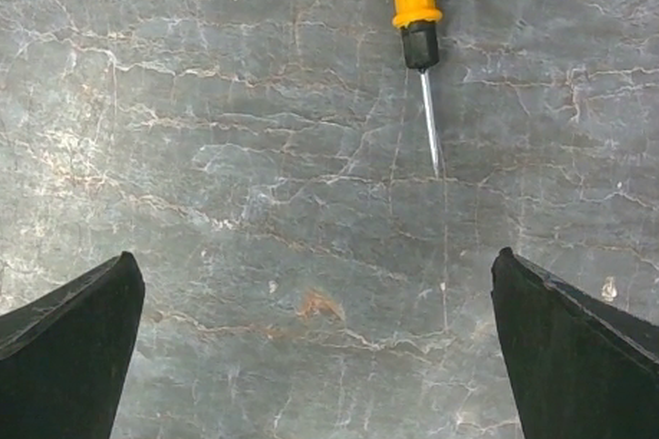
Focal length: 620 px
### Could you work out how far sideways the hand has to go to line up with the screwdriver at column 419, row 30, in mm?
About 40 millimeters to the right, I think.

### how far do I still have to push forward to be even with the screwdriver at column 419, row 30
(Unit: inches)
4.8 inches along the approach axis.

